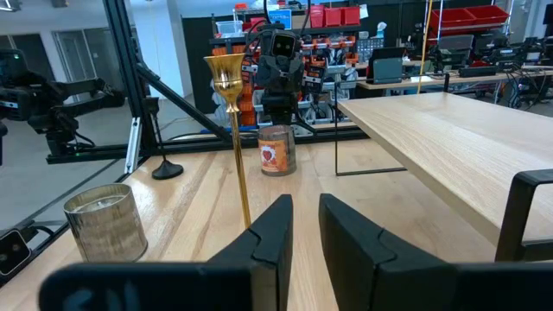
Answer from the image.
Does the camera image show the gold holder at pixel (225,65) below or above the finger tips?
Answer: The gold holder at pixel (225,65) appears above the finger tips in the camera image.
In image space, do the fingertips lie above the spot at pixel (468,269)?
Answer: Yes.
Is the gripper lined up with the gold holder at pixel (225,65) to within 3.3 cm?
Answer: no
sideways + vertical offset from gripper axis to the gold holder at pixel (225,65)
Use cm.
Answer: Move 5.1 cm left and 4.6 cm up.
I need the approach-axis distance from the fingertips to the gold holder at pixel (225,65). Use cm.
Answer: Around 13.1 cm to go.
